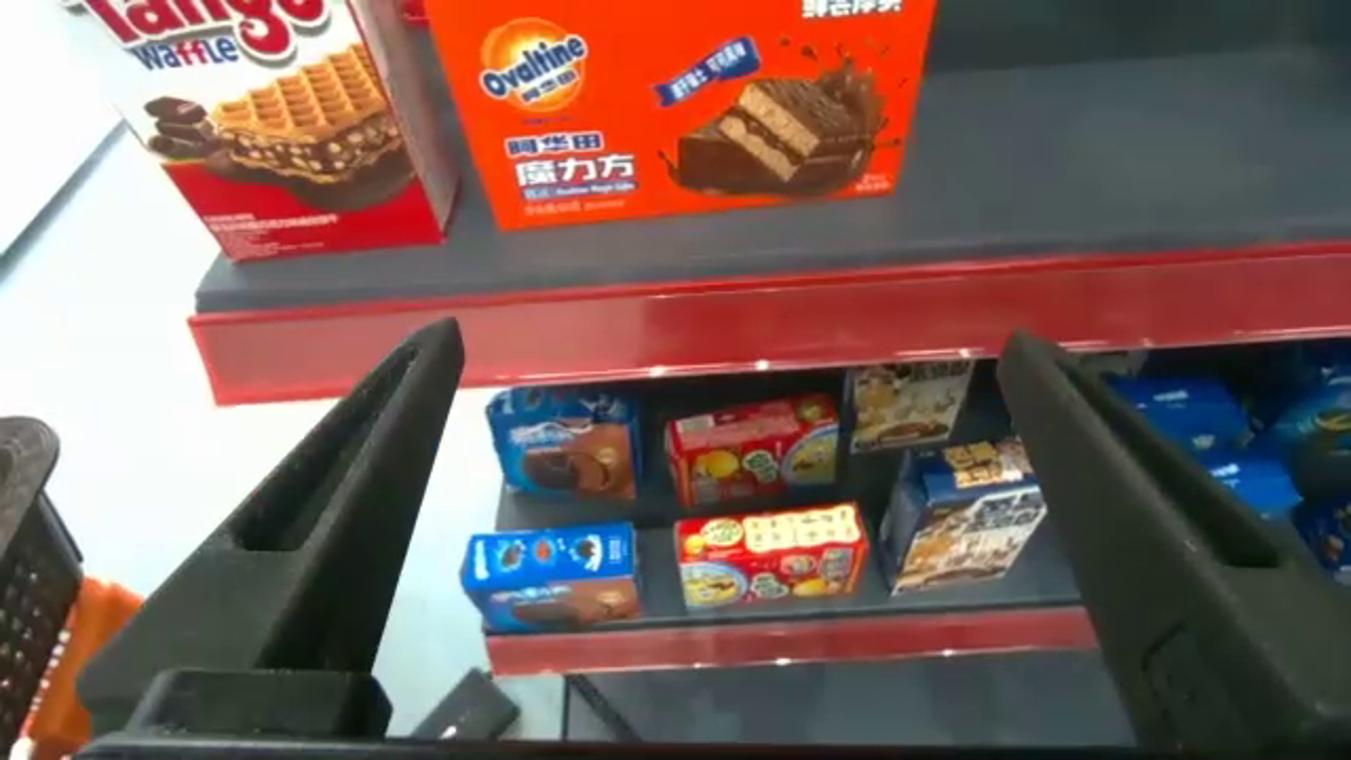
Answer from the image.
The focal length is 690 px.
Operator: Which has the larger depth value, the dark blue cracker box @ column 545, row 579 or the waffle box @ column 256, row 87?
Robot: the dark blue cracker box
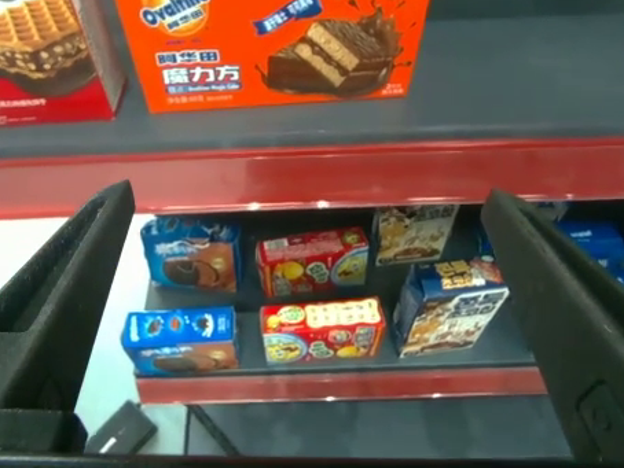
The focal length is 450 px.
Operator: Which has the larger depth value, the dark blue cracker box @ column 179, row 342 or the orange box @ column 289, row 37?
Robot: the dark blue cracker box
